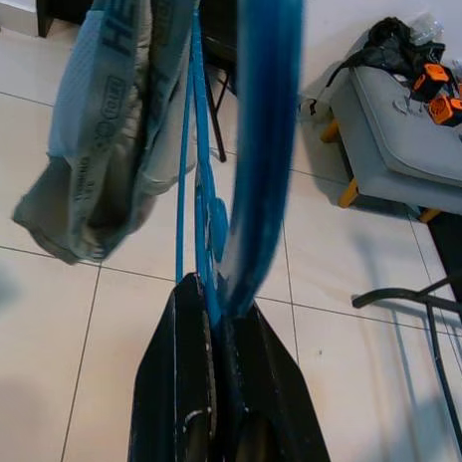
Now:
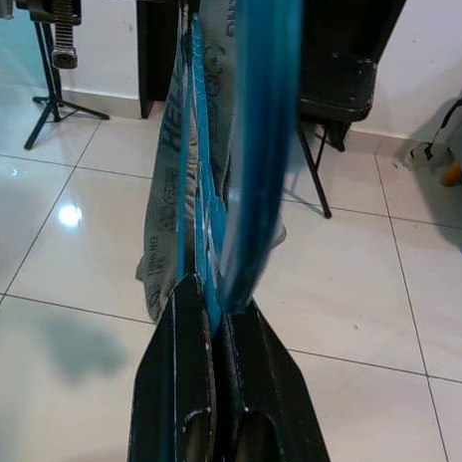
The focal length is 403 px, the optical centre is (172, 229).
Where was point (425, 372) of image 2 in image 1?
[290, 301]
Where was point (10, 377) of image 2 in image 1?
out of view
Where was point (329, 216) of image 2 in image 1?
[223, 160]
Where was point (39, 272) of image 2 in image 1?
out of view
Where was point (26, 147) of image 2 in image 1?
out of view
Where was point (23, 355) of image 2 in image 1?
out of view
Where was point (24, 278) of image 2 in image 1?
out of view
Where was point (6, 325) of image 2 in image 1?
out of view
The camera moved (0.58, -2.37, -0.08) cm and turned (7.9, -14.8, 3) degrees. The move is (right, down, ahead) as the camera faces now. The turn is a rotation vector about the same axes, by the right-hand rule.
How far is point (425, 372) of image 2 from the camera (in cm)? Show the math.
Match in image 1: (290, 301)
Lens distortion: small
Without the rotation = (290, 301) rotated by (-7.9, 14.8, -3) degrees = (429, 363)
Parallax in y = 363 - 372 = -9 px, too small to triangulate
Depth by eye: about 93.2 cm
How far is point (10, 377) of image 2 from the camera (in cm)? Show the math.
Match in image 1: out of view, so can't triangulate
Depth by eye: about 89.5 cm
